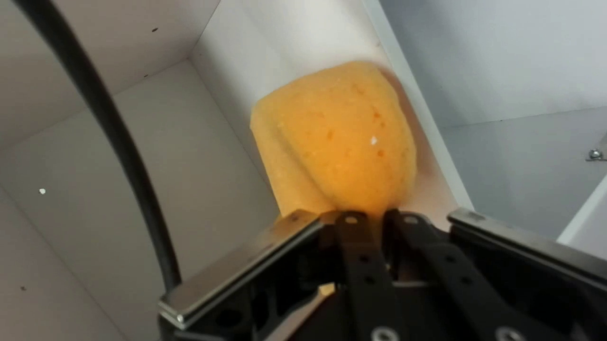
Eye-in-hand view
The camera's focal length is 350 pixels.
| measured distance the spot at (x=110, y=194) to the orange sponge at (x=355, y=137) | 29.5 cm. |
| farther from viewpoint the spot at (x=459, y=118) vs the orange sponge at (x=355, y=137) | The spot at (x=459, y=118). |
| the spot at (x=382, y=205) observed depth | 14.1 cm. |
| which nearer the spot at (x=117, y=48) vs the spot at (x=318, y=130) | The spot at (x=318, y=130). |
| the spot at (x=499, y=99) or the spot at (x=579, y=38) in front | The spot at (x=579, y=38). |
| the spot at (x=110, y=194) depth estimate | 34.3 cm. |
